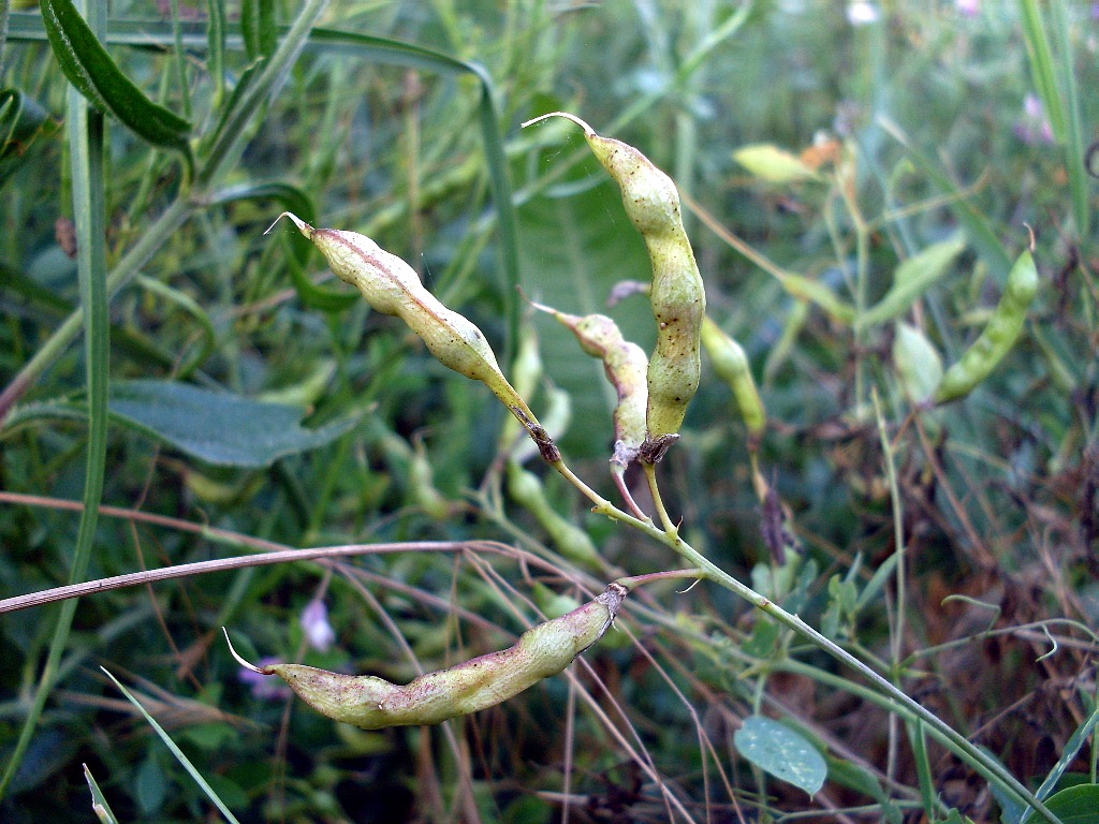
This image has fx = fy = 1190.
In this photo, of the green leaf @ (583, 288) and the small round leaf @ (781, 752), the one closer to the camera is the small round leaf.
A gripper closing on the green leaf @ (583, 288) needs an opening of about 16 mm.
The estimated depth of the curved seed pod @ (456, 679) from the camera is 86 mm.
